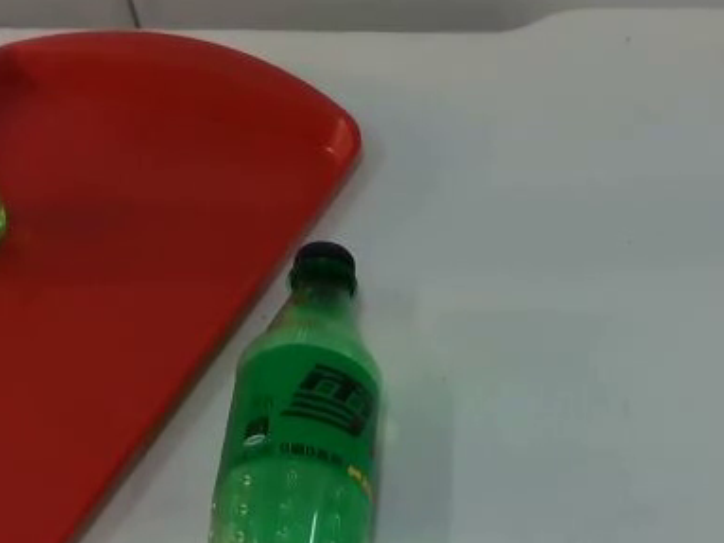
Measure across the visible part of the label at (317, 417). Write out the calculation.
Real size ≈ 5.6 cm
Edge pixels: (234, 406), (374, 426)
Apparent size = sqrt((374 - 234)^2 + (426 - 406)^2) = 141 px
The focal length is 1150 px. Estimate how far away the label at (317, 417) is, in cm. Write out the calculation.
Depth = focal length * real size / apparent size = 1150 * 5.6 / 141 = 45.7 cm
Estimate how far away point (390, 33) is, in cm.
72.4
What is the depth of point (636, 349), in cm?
54.2
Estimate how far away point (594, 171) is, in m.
0.628
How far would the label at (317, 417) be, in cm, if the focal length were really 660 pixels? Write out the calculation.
Depth = focal length * real size / apparent size = 660 * 5.6 / 141 = 26.2 cm
